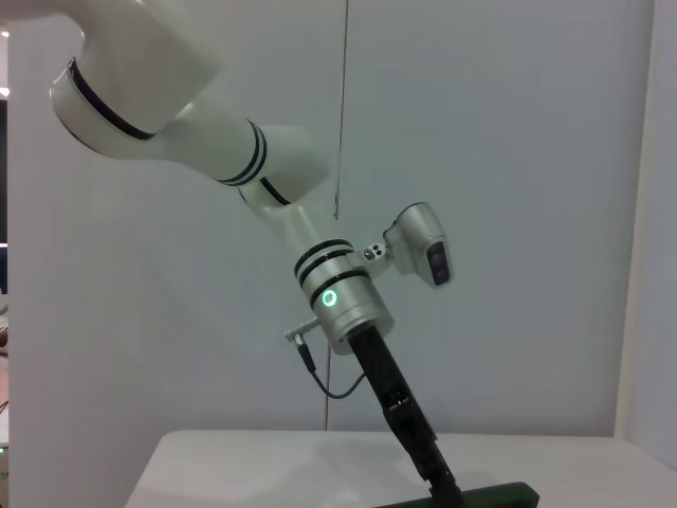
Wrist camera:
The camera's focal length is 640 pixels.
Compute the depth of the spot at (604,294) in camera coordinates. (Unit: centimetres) I'd estimate 83.4 cm.
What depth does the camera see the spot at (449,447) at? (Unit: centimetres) Around 76.7 cm.
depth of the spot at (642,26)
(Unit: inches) About 32.1 in from the camera.
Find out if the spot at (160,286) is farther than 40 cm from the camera Yep.
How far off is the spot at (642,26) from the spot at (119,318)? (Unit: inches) Estimated: 29.3 in.
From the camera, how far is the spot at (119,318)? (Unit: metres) Close to 0.777 m.
